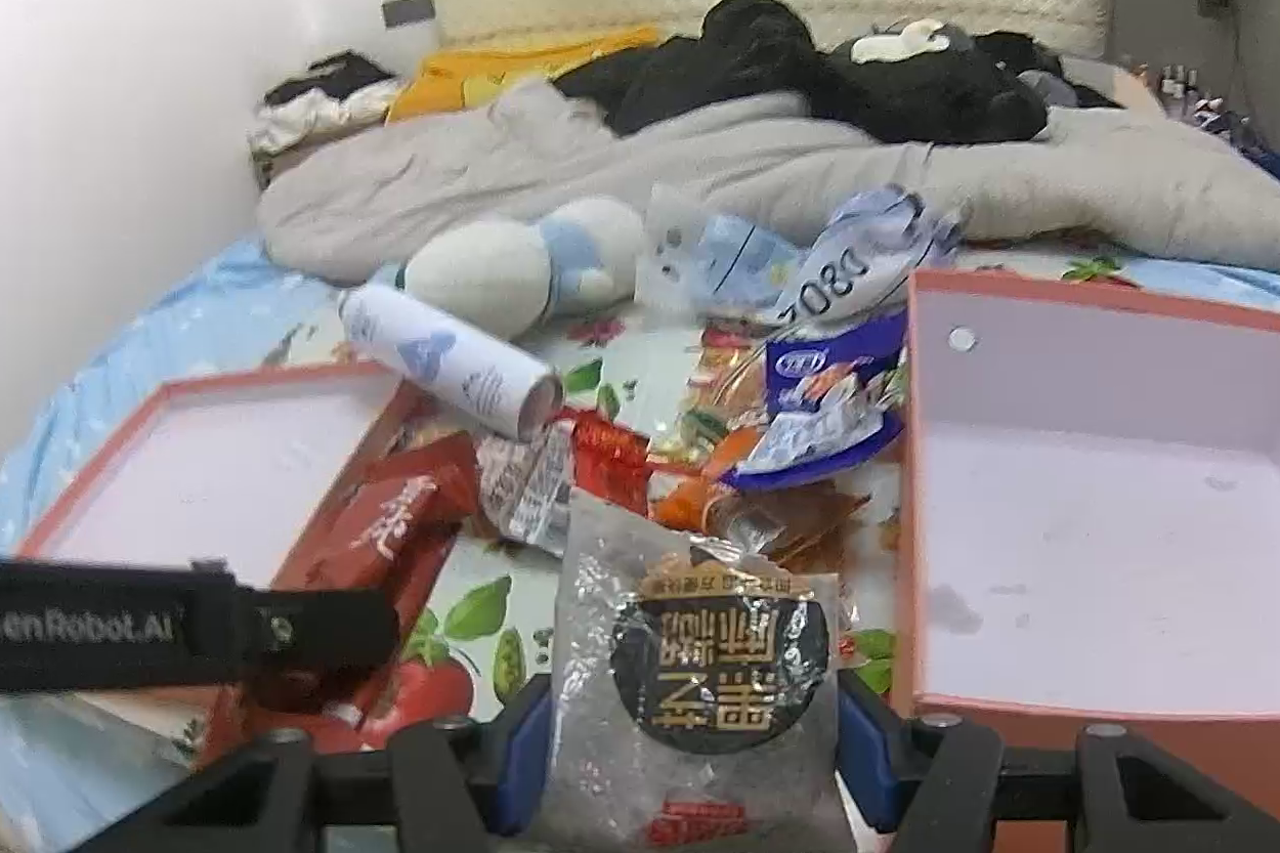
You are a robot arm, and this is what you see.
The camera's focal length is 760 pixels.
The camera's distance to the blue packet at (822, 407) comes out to 43.6 centimetres.
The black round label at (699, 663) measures 3.7 centimetres across.
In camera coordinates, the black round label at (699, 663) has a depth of 12.8 centimetres.
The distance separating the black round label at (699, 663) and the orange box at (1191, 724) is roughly 17.1 centimetres.
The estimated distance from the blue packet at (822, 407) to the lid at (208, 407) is 60.0 centimetres.
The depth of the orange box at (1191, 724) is 19.1 centimetres.
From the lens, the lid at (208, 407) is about 64.8 centimetres away.
